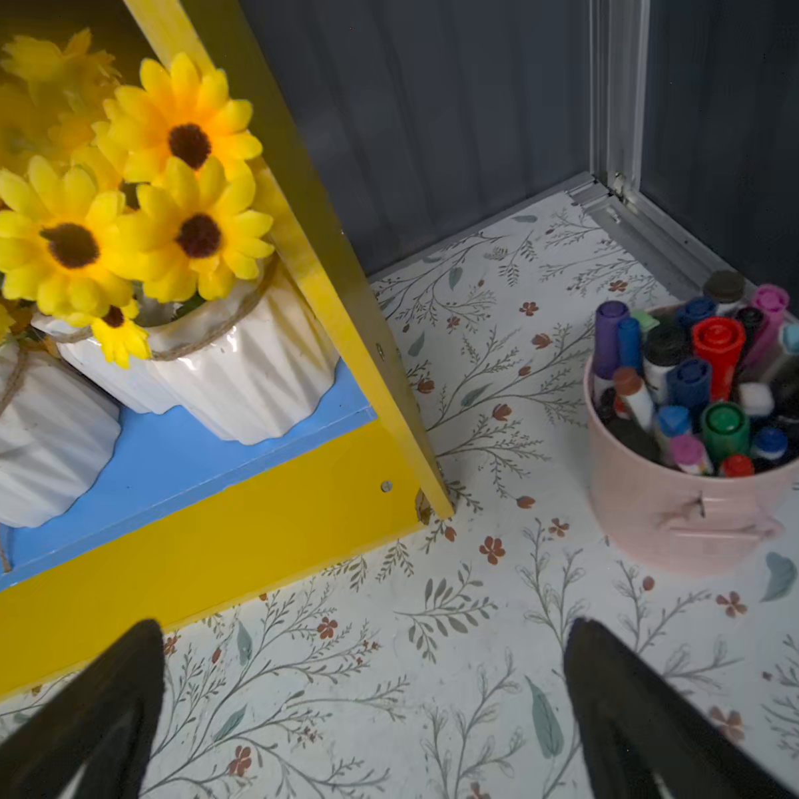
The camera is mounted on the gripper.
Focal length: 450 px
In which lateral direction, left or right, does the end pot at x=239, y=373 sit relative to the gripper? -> left
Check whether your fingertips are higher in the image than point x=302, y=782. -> yes
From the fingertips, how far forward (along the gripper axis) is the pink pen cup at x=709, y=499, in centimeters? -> 8.7 cm
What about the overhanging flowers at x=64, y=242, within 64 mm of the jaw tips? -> no
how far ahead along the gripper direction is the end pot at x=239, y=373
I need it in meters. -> 0.125 m
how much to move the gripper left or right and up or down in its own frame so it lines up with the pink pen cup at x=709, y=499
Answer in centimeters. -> right by 13.9 cm / down by 3.3 cm
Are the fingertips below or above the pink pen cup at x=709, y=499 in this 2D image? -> below
